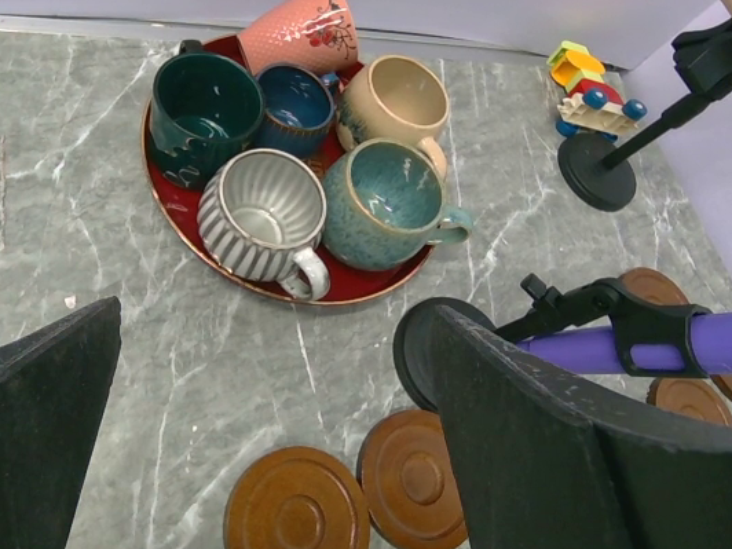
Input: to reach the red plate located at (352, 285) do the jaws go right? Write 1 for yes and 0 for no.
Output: 1
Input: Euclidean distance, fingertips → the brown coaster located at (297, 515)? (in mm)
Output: The fingertips are 298 millimetres from the brown coaster located at (297, 515).
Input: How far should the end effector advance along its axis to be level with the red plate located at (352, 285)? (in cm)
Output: That'd be 20.2 centimetres.
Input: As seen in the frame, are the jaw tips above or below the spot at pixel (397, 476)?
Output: In the frame, the jaw tips are above the spot at pixel (397, 476).
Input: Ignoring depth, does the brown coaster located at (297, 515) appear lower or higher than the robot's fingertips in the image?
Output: The brown coaster located at (297, 515) is lower in the image.
